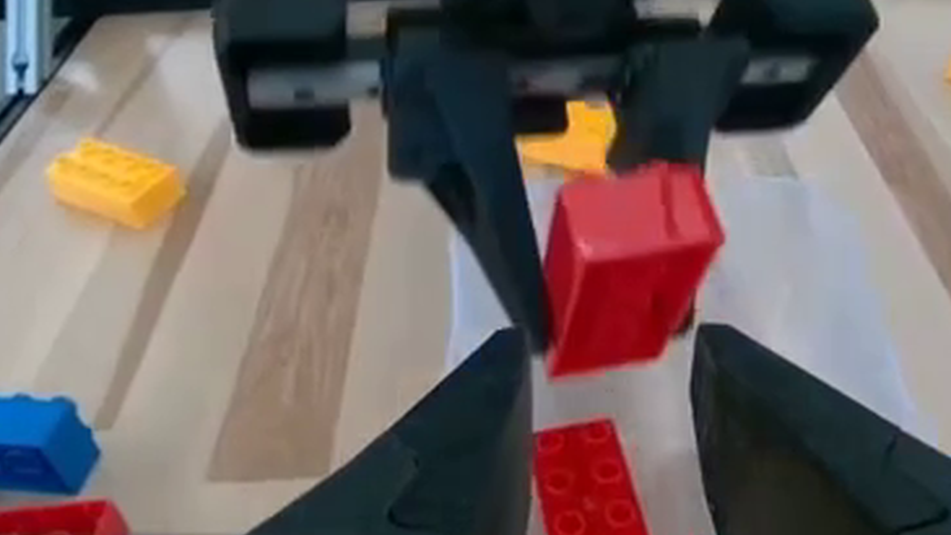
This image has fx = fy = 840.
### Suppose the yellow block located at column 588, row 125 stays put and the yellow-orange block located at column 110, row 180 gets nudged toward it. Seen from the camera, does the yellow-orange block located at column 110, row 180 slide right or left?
right

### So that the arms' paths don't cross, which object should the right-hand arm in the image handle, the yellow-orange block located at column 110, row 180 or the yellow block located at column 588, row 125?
the yellow block

